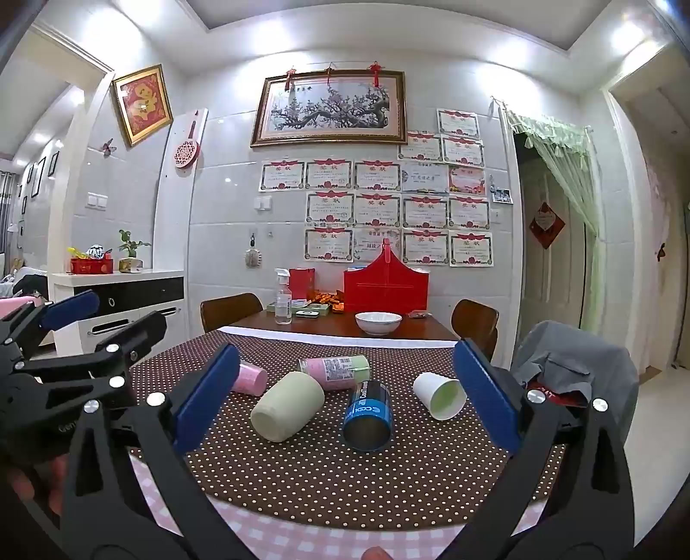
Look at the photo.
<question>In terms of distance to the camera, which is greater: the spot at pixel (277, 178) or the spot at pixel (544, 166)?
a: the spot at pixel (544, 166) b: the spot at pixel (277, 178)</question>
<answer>a</answer>
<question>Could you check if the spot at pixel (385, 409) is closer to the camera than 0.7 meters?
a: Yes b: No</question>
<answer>a</answer>
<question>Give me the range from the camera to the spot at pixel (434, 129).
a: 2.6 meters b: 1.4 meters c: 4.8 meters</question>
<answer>b</answer>
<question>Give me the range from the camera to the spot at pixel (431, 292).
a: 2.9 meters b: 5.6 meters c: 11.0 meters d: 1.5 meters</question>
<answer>d</answer>
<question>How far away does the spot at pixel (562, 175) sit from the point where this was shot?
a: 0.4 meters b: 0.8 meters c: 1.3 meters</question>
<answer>c</answer>
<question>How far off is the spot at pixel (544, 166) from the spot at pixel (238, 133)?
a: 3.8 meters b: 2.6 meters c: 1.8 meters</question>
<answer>b</answer>
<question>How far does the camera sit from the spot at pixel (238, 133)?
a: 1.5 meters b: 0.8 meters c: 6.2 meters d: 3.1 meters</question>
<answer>a</answer>
